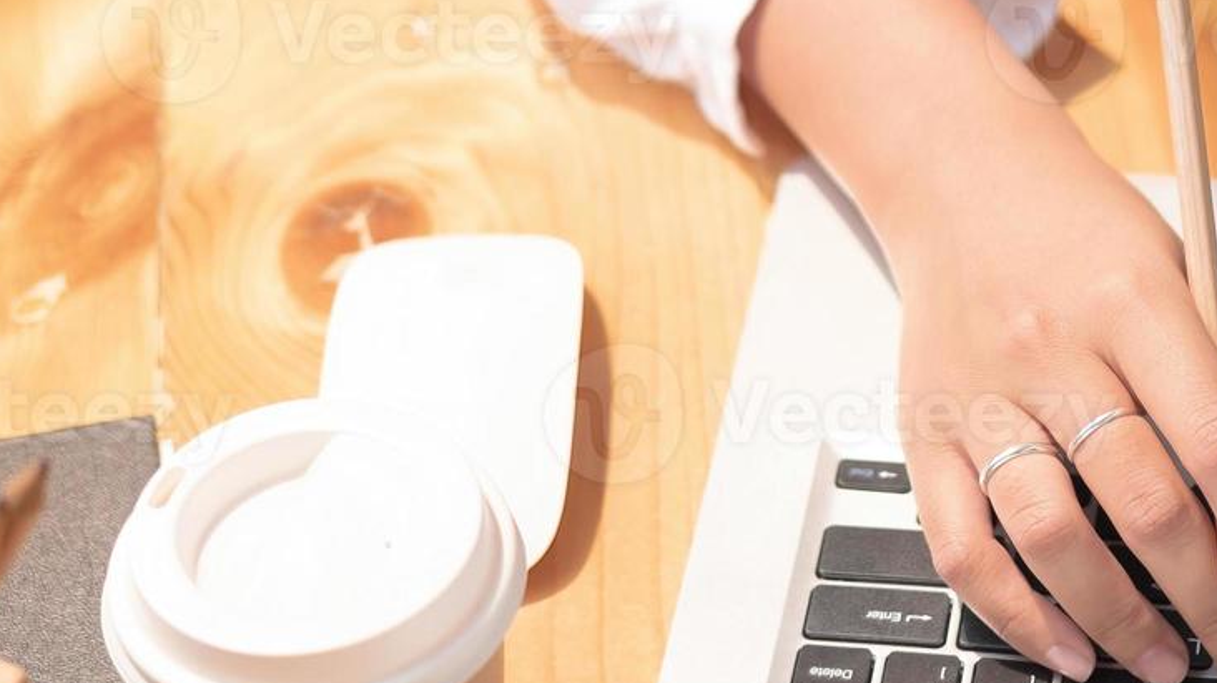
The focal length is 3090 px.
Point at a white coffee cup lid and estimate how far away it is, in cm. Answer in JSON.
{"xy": [311, 574], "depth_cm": 60.8}
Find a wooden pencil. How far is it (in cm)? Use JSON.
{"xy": [1187, 140], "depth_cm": 67.5}
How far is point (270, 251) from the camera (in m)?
0.801
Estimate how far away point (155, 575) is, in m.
0.599
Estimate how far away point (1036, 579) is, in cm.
69.6
